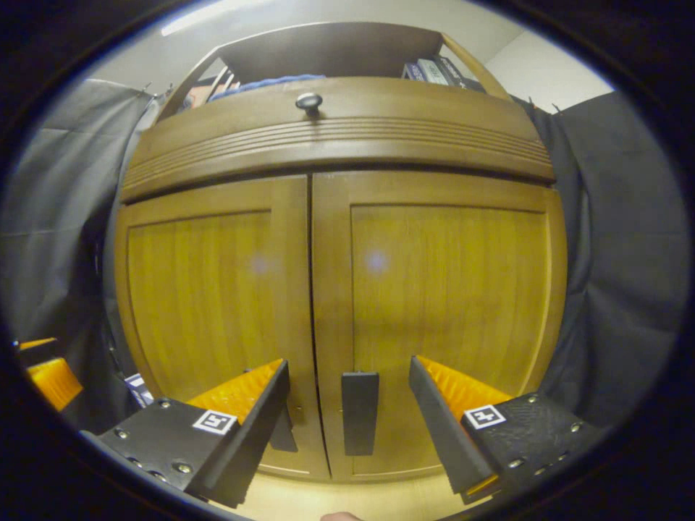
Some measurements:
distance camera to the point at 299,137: 19.1 centimetres
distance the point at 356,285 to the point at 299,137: 16.7 centimetres
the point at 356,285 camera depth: 19.4 centimetres
